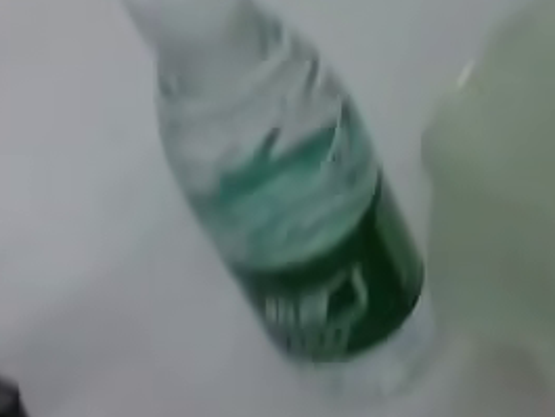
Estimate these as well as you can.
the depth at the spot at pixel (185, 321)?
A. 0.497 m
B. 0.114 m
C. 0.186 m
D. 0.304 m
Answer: A
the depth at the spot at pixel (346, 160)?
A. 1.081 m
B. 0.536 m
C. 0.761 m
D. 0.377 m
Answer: D
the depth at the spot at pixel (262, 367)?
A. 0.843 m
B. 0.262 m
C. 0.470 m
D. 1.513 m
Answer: C
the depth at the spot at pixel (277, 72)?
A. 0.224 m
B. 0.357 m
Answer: B
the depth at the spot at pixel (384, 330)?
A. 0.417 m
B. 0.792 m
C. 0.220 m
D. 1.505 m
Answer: A
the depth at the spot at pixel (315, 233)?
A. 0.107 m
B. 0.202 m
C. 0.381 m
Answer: C
